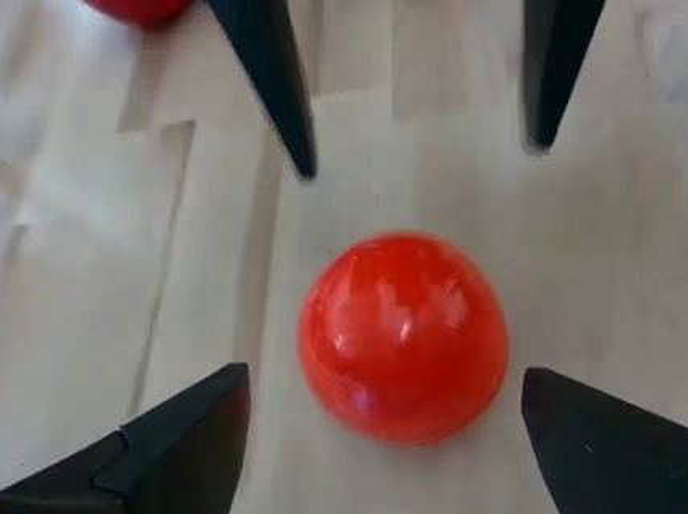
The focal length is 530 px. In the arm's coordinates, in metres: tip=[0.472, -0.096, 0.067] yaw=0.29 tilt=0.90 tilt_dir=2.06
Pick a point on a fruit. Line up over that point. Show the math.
Fruit: at (403, 338)
Spot straight below the gripper: (398, 406)
Offset right in the image ≈ 0.003 m
Offset up in the image ≈ 0.013 m
Image right, in the arm's axes = (cos(yaw), sin(yaw)) = (cos(0.29), sin(0.29)) = (0.958, 0.286)
Image up, in the arm's axes = (-sin(yaw), cos(yaw)) = (-0.286, 0.958)
Move = offset right × image right + offset up × image up = 0.003 × (0.958, 0.286) + 0.013 × (-0.286, 0.958) = (-0.001, 0.013) m
New position = tip + move = (0.472, -0.096) + (-0.001, 0.013) = (0.471, -0.083) m
Length of the move = √((-0.001)² + 0.013²) = 0.013 m
Lined up before moving (within 0.02 m)? 0.013 < 0.02, so yes
